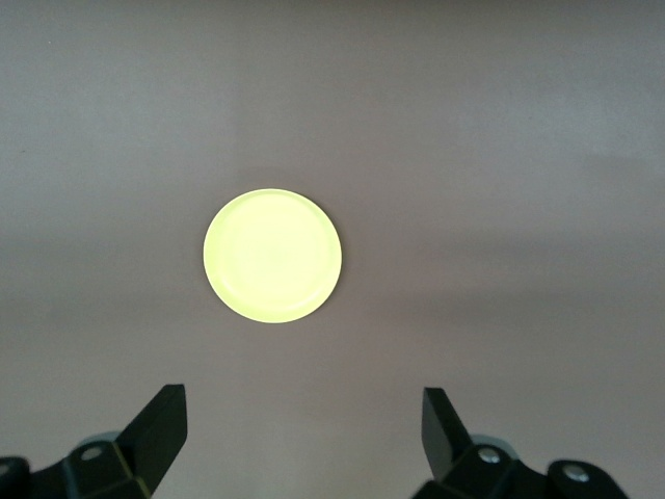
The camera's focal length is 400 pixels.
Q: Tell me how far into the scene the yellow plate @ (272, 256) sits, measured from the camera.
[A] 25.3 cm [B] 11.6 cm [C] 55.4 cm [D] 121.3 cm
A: C
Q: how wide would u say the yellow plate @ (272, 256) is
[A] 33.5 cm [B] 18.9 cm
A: B
